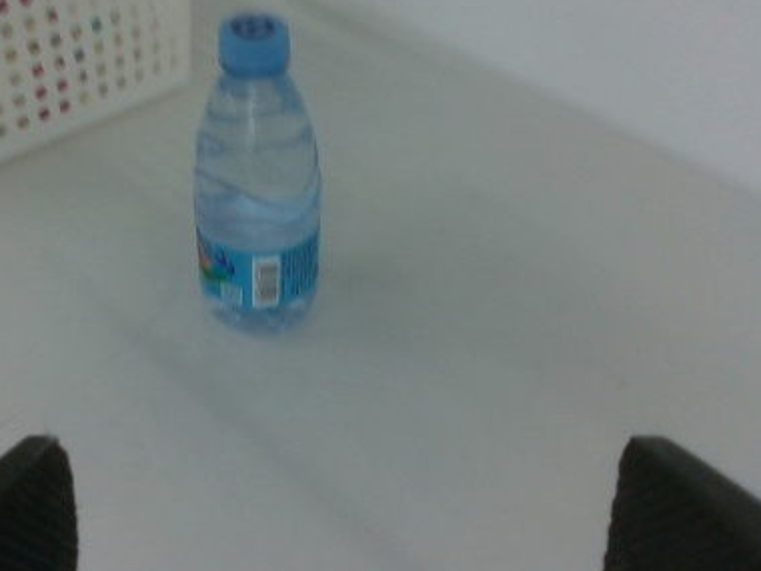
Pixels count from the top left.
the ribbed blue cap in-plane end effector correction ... left by 0.028 metres and up by 0.023 metres
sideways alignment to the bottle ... left by 0.028 metres
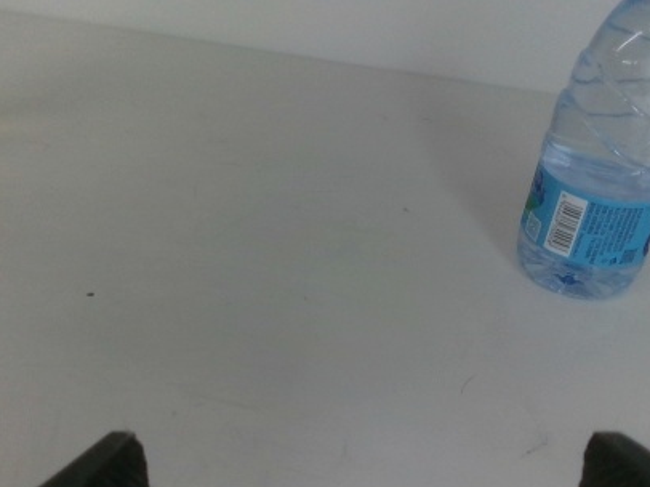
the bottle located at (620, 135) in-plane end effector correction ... right by 0.122 metres and up by 0.021 metres
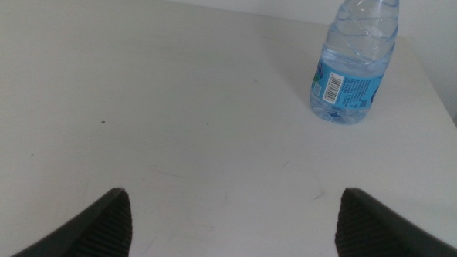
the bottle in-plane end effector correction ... right by 0.123 metres and up by 0.030 metres
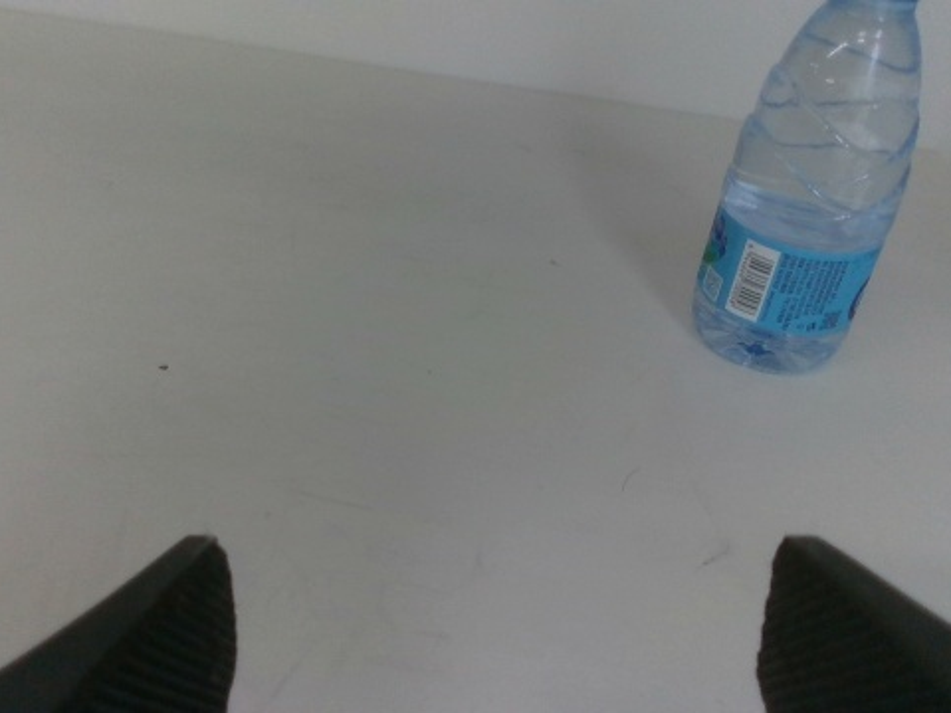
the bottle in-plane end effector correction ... right by 0.122 metres and up by 0.023 metres
